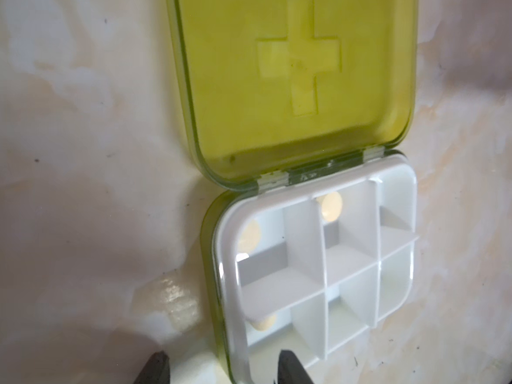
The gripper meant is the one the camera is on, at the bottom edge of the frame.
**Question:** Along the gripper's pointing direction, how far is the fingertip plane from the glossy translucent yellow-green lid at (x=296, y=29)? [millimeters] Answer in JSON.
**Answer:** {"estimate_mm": 51}

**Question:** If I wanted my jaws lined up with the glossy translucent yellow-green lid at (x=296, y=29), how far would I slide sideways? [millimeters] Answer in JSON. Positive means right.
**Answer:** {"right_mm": 26}

